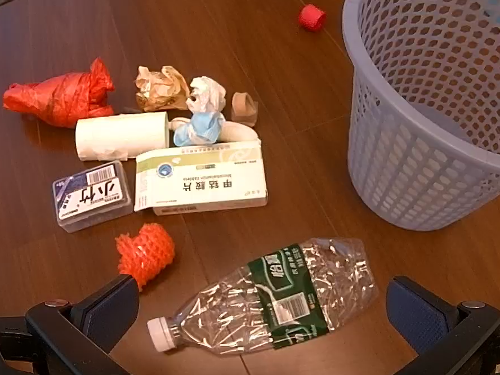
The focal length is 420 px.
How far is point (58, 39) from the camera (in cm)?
60.6
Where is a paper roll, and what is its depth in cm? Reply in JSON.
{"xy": [123, 135], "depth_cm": 48.0}
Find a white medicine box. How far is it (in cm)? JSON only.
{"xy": [201, 179], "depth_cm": 46.3}
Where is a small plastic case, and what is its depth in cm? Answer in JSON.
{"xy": [92, 197], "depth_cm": 43.9}
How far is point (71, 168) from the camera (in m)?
0.491
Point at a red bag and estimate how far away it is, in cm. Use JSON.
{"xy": [61, 97], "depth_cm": 47.6}
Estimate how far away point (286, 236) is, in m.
0.462
